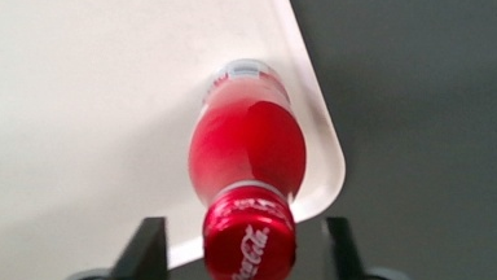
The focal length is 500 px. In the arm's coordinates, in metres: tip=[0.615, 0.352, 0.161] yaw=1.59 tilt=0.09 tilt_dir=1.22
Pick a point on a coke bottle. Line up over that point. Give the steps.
Coke bottle: at (245, 160)
Spot straight below the gripper: (238, 242)
Gap right in the image ≈ 0.003 m
Gap up in the image ≈ 0.017 m
Image right, in the arm's axes = (cos(yaw), sin(yaw)) = (cos(1.59), sin(1.59)) = (-0.019, 1.000)
Image up, in the arm's axes = (-sin(yaw), cos(yaw)) = (-1.000, -0.019)
Move = gap right * image right + gap up * image up = 0.003 * (-0.019, 1.000) + 0.017 * (-1.000, -0.019) = (-0.017, 0.003) m
Target = tip + move = (0.615, 0.352) + (-0.017, 0.003) = (0.598, 0.355) m
Distance to move = sqrt((-0.017)^2 + 0.003^2) = 0.017 m
Lined up to begin with (within 0.02 m)? 0.017 < 0.02, so yes
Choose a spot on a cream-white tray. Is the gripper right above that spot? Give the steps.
Cream-white tray: at (44, 57)
Spot straight below the gripper: (238, 242)
Gap right in the image ≈ -0.116 m
Gap up in the image ≈ 0.040 m
Image right, in the arm's axes = (cos(yaw), sin(yaw)) = (cos(1.59), sin(1.59)) = (-0.019, 1.000)
Image up, in the arm's axes = (-sin(yaw), cos(yaw)) = (-1.000, -0.019)
Move = gap right * image right + gap up * image up = -0.116 * (-0.019, 1.000) + 0.040 * (-1.000, -0.019) = (-0.038, -0.117) m
Target = tip + move = (0.615, 0.352) + (-0.038, -0.117) = (0.577, 0.235) m
Distance to move = sqrt((-0.038)^2 + (-0.117)^2) = 0.123 m
Lined up (within 0.02 m)? 0.123 >= 0.02, so no
